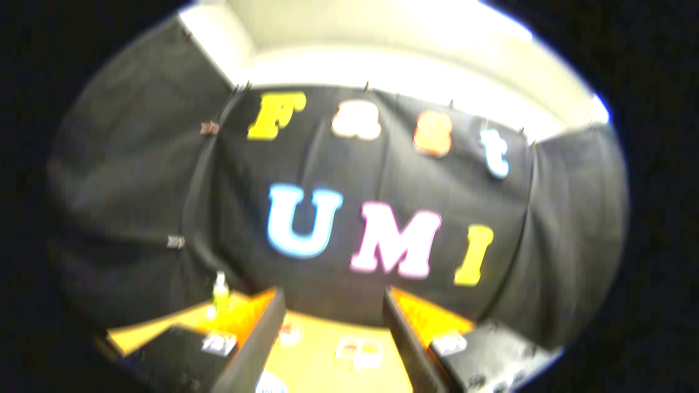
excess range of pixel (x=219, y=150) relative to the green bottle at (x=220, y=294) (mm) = 439
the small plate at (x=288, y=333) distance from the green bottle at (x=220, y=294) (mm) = 303
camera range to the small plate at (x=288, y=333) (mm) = 555
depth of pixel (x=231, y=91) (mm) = 1027
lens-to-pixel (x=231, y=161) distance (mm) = 958
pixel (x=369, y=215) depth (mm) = 857
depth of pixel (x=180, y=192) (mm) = 800
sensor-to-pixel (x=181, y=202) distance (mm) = 807
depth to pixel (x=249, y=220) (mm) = 892
